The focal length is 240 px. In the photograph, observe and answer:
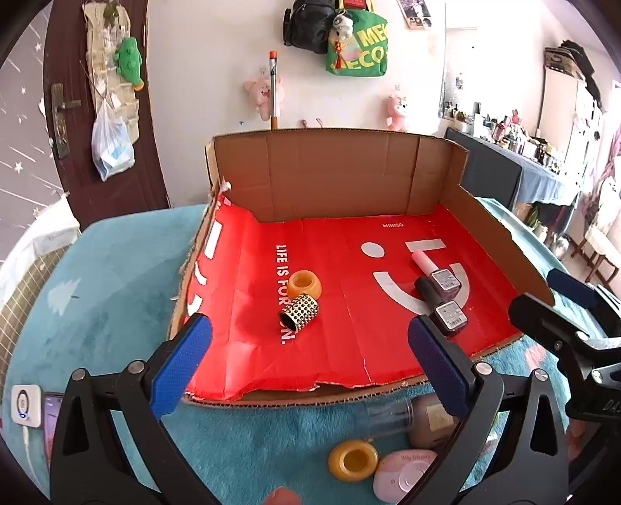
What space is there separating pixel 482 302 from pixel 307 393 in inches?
9.20

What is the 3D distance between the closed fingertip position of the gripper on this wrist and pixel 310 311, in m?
0.084

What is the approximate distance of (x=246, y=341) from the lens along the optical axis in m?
0.198

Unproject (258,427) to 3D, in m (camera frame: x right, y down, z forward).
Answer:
(-0.039, 0.140, 0.146)

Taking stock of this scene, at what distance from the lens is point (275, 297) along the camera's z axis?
24.7 centimetres

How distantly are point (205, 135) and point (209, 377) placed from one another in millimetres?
1332

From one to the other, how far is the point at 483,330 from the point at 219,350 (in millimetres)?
271

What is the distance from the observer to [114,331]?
0.638 ft

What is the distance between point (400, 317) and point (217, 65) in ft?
4.430

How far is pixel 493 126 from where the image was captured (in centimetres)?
114.6

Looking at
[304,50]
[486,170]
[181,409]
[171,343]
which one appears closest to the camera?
[171,343]

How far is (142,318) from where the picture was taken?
21.5cm

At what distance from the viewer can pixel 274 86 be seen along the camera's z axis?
96.1 centimetres

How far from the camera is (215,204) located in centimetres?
27.3

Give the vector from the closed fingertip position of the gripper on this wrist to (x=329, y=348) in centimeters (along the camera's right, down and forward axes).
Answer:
(1.9, 5.5, 7.1)

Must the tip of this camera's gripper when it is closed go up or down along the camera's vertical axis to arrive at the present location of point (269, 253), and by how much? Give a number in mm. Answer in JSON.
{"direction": "up", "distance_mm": 28}

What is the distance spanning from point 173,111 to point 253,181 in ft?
3.878

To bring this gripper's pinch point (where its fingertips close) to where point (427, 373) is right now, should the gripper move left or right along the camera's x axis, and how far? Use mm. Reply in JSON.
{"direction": "right", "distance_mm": 51}

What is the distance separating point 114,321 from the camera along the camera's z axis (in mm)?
205

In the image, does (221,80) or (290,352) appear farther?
(221,80)

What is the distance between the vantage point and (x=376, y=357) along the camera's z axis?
192mm

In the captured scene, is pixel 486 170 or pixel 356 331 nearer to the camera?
pixel 356 331

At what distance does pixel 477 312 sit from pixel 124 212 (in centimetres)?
120.9

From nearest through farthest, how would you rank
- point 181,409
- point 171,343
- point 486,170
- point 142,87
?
1. point 171,343
2. point 181,409
3. point 142,87
4. point 486,170

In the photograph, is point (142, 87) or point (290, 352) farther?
point (142, 87)

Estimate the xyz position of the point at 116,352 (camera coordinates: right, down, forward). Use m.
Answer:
(-0.205, 0.111, 0.176)

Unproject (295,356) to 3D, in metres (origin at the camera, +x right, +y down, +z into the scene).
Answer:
(-0.011, 0.095, 0.196)
